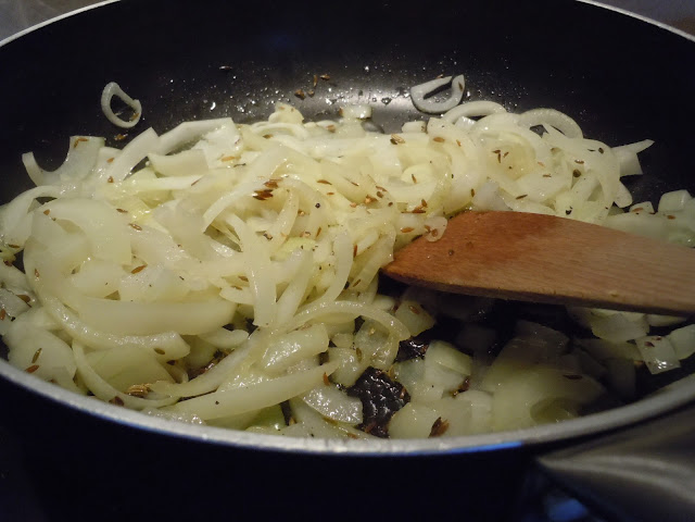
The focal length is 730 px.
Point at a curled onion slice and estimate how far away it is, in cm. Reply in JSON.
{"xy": [125, 99], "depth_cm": 33.6}
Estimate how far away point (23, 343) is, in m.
0.252
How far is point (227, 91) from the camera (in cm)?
35.8
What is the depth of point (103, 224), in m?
0.269
